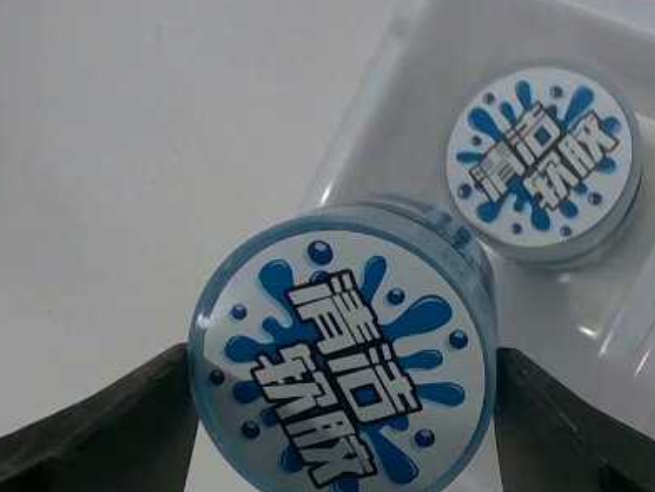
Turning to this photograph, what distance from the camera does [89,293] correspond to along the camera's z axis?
369mm

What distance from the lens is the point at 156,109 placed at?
0.36 m

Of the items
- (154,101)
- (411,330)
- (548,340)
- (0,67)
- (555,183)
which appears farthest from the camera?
(0,67)

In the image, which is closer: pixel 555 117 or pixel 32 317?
pixel 555 117

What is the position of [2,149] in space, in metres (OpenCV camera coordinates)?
(-0.196, -0.058, 0.411)

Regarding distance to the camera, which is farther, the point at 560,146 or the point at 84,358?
the point at 84,358

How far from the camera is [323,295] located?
0.12 meters

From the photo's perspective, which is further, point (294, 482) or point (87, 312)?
point (87, 312)

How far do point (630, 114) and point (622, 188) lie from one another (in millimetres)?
23

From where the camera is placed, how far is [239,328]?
0.13 meters

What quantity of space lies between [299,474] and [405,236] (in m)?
0.05

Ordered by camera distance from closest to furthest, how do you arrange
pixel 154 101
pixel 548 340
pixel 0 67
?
pixel 548 340, pixel 154 101, pixel 0 67

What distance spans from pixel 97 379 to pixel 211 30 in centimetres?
19.6

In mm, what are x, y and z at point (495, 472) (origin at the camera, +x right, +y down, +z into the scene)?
(70, 95, 266)

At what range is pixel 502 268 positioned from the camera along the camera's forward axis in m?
0.28

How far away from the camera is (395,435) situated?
0.12m

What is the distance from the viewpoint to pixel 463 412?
0.12m

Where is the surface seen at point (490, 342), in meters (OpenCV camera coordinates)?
(0.031, 0.018, 0.121)

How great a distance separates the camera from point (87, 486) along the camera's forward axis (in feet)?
0.29

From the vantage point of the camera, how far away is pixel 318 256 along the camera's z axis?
0.12 meters

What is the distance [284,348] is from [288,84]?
0.739 ft

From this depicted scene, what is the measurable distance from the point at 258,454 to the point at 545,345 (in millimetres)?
167

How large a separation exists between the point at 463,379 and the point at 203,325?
0.173 ft
